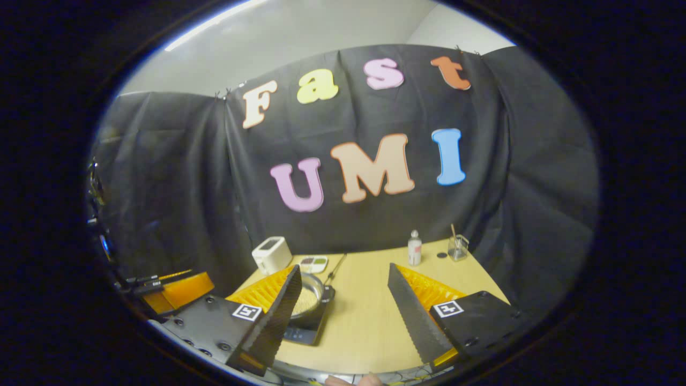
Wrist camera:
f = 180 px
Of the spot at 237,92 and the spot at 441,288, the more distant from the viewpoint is the spot at 237,92.
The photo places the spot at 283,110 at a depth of 0.773 m.
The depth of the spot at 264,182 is 0.902 m.
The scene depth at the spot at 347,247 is 0.948 m.
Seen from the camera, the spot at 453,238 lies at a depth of 0.716 m.
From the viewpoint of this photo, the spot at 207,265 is 0.700 m away.
